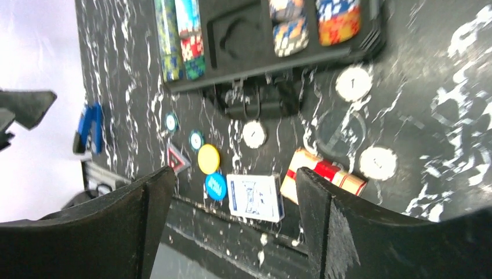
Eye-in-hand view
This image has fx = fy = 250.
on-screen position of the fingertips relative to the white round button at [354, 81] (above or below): below
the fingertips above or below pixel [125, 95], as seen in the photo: below
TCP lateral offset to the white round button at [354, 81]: right 13 centimetres
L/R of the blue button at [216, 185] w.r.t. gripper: left
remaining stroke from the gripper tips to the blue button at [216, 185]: 15 centimetres
